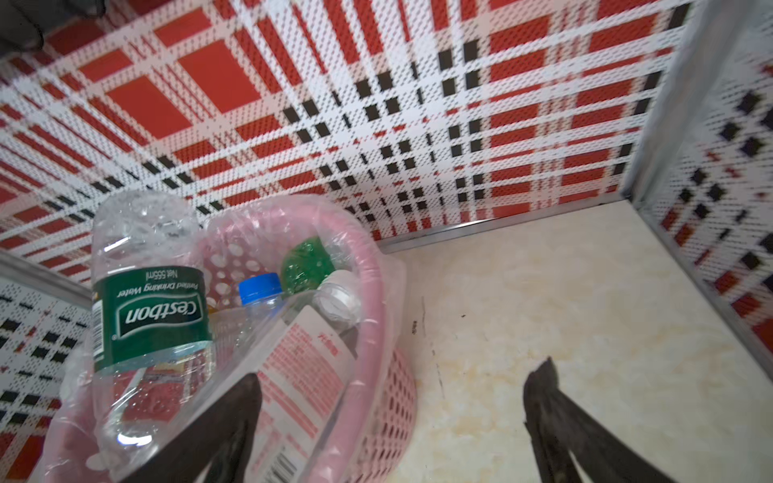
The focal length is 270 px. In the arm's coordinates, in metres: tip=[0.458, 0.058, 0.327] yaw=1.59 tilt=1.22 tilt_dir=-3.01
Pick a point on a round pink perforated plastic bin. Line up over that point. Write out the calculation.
Round pink perforated plastic bin: at (347, 461)
Spot straight below the gripper: (465, 471)
Gap right in the image: about -0.040 m
Gap up in the image: about -0.012 m (measured parallel to the ground, though from here the point appears above the landing spot)
Image right, in the arm's axes = (cos(yaw), sin(yaw)) = (cos(1.59), sin(1.59)) = (-0.019, 1.000)
Image up, in the arm's axes = (-sin(yaw), cos(yaw)) = (-1.000, -0.019)
Move = gap right * image right + gap up * image up = -0.040 * (-0.019, 1.000) + (-0.012) * (-1.000, -0.019) = (0.013, -0.040) m
Goal = tip + move = (0.458, 0.058) + (0.013, -0.040) = (0.471, 0.018) m
Length of the move = sqrt(0.013^2 + (-0.040)^2) = 0.042 m
Lined up before moving (within 0.02 m)? 0.042 >= 0.02, so no
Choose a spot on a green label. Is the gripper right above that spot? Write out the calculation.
Green label: at (149, 310)
Spot straight below the gripper: (465, 471)
Gap right in the image: about -0.165 m
Gap up in the image: about 0.057 m
Image right, in the arm's axes = (cos(yaw), sin(yaw)) = (cos(1.59), sin(1.59)) = (-0.019, 1.000)
Image up, in the arm's axes = (-sin(yaw), cos(yaw)) = (-1.000, -0.019)
Move = gap right * image right + gap up * image up = -0.165 * (-0.019, 1.000) + 0.057 * (-1.000, -0.019) = (-0.054, -0.166) m
Goal = tip + move = (0.458, 0.058) + (-0.054, -0.166) = (0.404, -0.108) m
Length of the move = sqrt((-0.054)^2 + (-0.166)^2) = 0.175 m
Lined up (within 0.02 m)? 0.175 >= 0.02, so no
